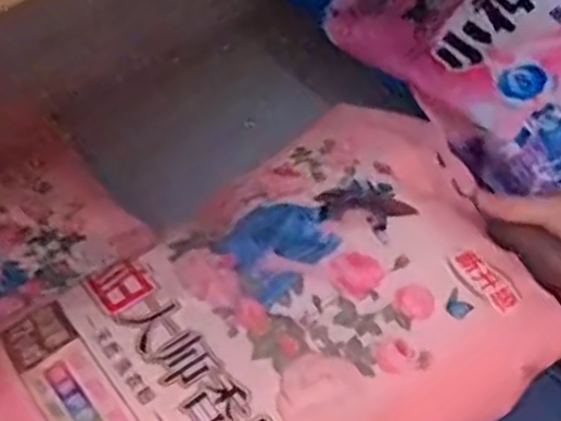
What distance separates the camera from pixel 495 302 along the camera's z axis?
457 mm

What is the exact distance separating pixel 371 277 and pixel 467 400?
3.51 inches

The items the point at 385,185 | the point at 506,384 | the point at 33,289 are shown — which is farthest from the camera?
the point at 33,289

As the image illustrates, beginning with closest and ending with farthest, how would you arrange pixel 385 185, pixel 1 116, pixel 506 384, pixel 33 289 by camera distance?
pixel 506 384
pixel 385 185
pixel 33 289
pixel 1 116

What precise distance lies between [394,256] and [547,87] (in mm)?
415

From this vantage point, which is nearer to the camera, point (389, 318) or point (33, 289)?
point (389, 318)

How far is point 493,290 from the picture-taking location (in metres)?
0.462

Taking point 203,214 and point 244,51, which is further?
point 244,51

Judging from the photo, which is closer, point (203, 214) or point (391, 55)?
point (203, 214)

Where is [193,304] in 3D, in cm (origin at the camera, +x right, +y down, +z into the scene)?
(-4.7, 5.2, 46.0)

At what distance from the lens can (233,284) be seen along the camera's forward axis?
464 mm

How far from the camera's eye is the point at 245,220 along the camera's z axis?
50.2cm

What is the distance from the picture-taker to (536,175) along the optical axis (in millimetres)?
772

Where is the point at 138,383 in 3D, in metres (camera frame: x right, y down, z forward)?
(-0.074, 0.091, 0.436)

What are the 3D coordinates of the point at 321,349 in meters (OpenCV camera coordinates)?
(0.022, 0.075, 0.437)

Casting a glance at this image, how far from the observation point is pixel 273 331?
1.457 ft

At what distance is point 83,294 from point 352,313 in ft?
0.530

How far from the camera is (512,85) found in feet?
2.636

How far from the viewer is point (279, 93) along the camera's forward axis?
0.865 m

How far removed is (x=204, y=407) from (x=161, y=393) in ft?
0.082

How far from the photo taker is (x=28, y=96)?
830mm

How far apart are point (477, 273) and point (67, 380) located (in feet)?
0.771

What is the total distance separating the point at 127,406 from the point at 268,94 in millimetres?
492
